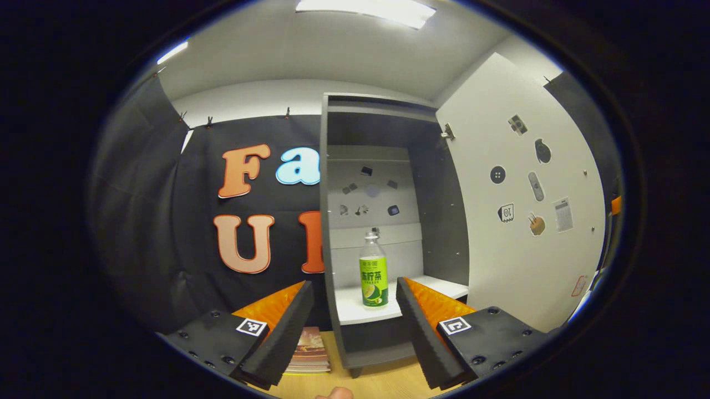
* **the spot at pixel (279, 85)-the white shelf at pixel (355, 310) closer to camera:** The white shelf at pixel (355, 310)
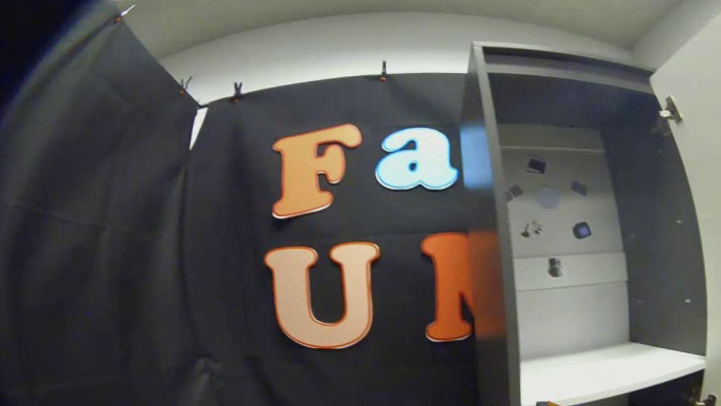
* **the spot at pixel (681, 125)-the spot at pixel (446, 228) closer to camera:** The spot at pixel (681, 125)
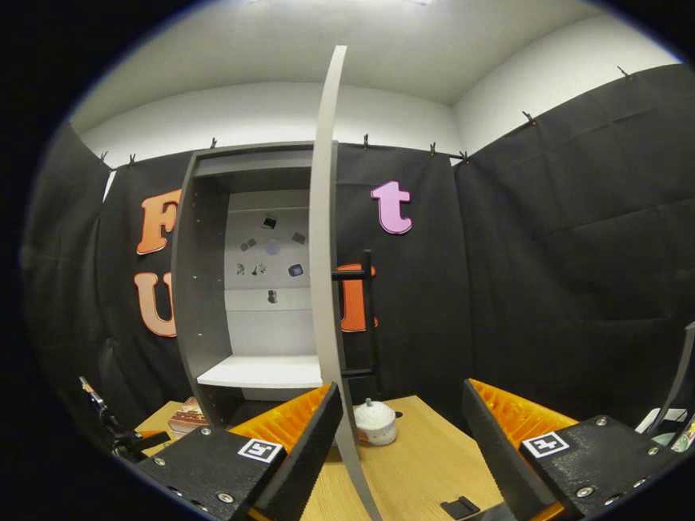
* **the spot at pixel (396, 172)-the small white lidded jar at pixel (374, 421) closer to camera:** The small white lidded jar at pixel (374, 421)
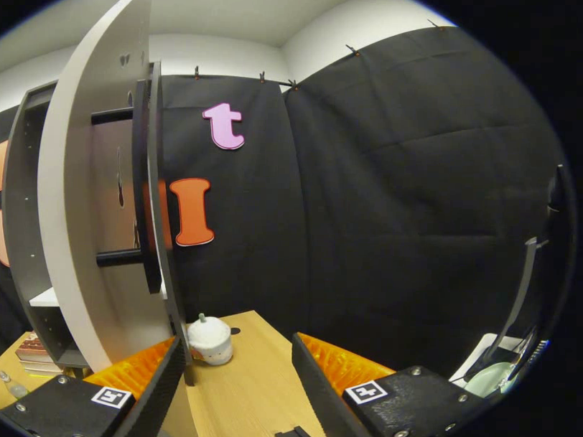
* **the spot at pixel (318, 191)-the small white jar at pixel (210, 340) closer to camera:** The small white jar at pixel (210, 340)
